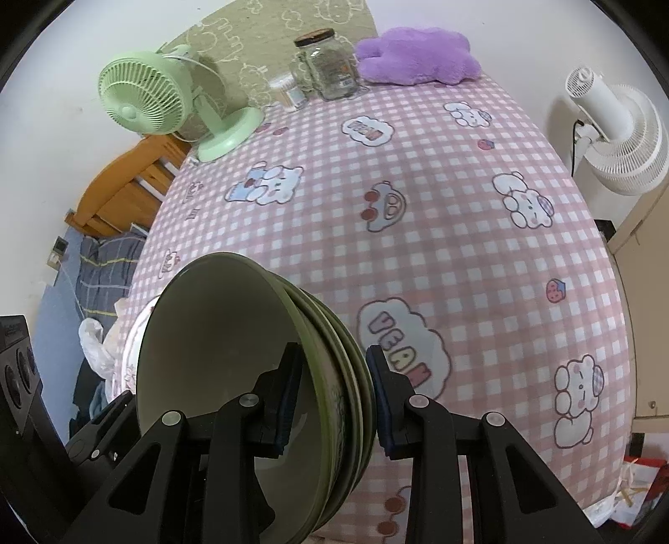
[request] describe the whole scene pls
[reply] A black two-jaw gripper has a stack of greenish bowls between its jaws, above a table covered in a pink gingham cloth with cartoon prints. Along the far edge are a green fan, a couple of jars and a purple plush-looking item, with a white fan off to the right. A wooden headboard and some bedding are visible on the left.
[request] distance camera the spot at (216, 250)
[reply] about 326 millimeters
[request] Given 500 millimeters, is the pink checked bench seen at (418, 234) nearer the camera than that? Yes or no?
[reply] yes
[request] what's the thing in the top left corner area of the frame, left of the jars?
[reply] It's a small light green fan on a stand.
[request] Tell me the distance from the camera to the spot at (378, 195).
[reply] about 265 millimeters
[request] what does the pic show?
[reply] A gripper is holding a stack of green bowls over a table with a pink checked cloth, with fans, jars and a purple fluffy item toward the back.
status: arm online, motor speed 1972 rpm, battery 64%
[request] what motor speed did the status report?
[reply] The reported motor speed is 1972 rpm.
